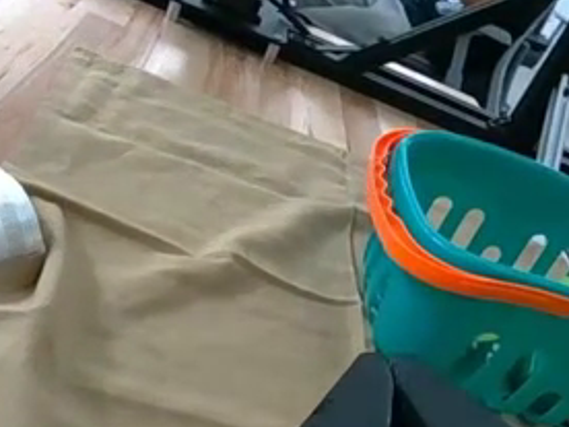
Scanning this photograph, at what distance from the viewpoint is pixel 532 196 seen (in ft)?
1.47

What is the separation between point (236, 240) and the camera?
1.339 feet

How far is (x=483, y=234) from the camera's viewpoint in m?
0.46

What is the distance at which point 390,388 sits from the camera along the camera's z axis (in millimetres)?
88

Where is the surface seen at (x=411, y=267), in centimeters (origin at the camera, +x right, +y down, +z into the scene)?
(6.0, 2.5, 30.9)

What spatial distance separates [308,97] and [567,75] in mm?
308

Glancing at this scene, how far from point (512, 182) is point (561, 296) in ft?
0.52

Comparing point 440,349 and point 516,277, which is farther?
point 440,349

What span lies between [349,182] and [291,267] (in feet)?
0.52

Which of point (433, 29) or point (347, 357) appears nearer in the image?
point (347, 357)

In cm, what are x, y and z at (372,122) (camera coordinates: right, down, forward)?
(9.3, -9.4, 70.5)

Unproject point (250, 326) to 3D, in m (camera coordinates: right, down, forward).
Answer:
(-0.017, 0.061, 0.354)

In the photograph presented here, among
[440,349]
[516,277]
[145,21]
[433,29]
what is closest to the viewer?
[516,277]

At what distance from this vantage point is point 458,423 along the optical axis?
0.07 m

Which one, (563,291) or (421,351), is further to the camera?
(421,351)

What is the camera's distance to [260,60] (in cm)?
72.1

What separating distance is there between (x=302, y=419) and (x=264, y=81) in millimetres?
428

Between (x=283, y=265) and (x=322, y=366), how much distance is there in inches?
3.20

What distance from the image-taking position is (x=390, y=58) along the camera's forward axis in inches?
29.67

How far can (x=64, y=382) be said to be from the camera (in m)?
0.27

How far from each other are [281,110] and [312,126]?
0.03 meters

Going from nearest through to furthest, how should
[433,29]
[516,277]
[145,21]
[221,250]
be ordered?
[516,277] → [221,250] → [145,21] → [433,29]

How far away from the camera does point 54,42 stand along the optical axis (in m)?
0.55
